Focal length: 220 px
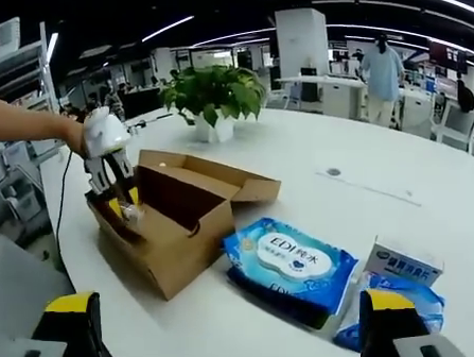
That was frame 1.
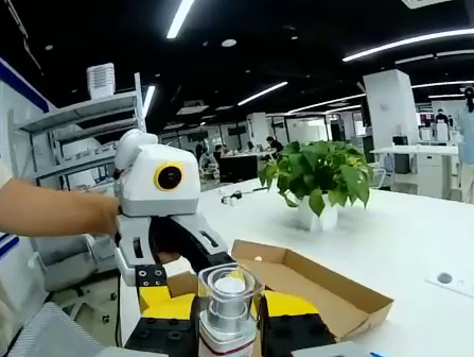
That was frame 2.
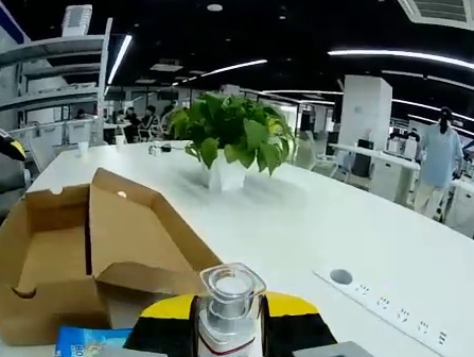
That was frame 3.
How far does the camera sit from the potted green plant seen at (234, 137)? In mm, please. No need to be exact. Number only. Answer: 583
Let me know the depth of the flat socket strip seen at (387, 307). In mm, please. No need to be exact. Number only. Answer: 232
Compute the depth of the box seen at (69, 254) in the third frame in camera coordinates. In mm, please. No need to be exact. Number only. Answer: 283
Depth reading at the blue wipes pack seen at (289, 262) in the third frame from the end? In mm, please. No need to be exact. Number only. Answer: 266
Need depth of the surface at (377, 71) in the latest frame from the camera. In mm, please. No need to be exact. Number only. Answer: 4137
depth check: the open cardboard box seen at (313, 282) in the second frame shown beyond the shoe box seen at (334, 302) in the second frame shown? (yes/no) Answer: Yes
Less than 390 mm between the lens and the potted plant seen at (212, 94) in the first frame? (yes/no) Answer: No
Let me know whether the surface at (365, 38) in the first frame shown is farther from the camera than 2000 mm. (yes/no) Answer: Yes
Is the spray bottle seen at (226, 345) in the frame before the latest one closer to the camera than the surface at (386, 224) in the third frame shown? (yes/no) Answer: Yes
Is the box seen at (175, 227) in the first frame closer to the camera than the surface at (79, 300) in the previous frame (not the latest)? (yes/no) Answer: Yes
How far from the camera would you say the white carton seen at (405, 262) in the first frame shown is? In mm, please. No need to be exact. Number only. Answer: 220
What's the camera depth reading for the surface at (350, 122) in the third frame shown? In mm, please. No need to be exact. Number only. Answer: 4860
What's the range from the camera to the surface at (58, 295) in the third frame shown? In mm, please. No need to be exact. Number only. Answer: 129
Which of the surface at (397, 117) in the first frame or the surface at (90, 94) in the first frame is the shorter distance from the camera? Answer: surface at (397, 117) in the first frame
